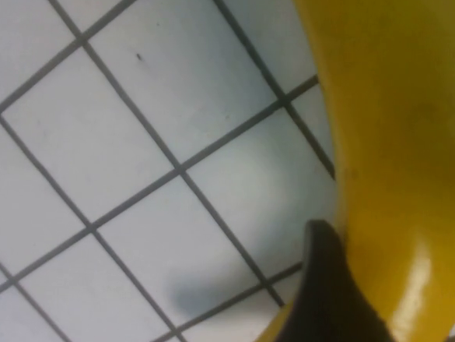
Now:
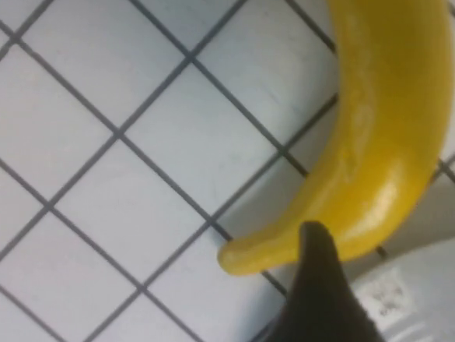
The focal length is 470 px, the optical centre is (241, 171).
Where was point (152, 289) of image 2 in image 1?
out of view
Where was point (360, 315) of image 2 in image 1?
on the gripper
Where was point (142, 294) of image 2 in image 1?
out of view
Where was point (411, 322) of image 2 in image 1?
out of view
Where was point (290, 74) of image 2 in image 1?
out of view
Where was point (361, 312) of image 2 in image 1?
on the gripper
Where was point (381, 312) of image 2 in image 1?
out of view
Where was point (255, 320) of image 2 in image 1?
out of view
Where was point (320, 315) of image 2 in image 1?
on the gripper
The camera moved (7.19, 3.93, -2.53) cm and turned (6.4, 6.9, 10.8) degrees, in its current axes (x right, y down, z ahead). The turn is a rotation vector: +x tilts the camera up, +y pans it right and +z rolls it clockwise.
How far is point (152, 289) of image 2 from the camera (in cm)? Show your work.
Match in image 1: out of view, so can't triangulate
Depth ≈ 18.9 cm
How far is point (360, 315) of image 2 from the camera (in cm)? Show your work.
Match in image 1: it moves with the camera, so can't triangulate
Depth ≈ 7.4 cm
